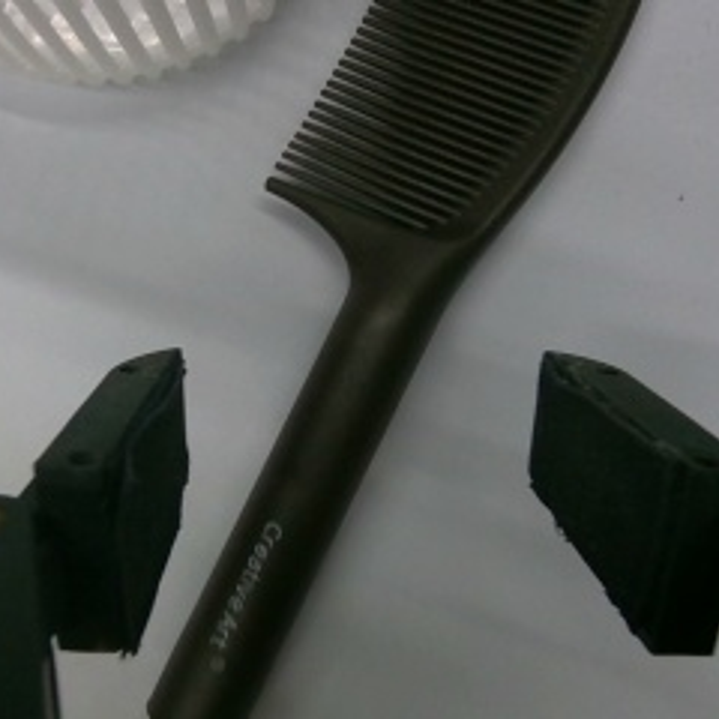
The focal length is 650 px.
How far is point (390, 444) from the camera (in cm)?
13.7
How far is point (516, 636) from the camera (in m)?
0.133
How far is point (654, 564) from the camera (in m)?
0.072
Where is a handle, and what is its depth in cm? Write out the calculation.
Pixel: (399, 289)
Edge pixels: (265, 465), (348, 506)
Size in the image = √((348 - 265)² + (506 - 465)²) = 93 px
Actual size ≈ 1.8 cm
Depth = focal length × actual size / size in the image = 650 × 1.8 / 93 = 12.6 cm
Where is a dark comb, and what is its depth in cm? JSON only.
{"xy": [447, 112], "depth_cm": 13.6}
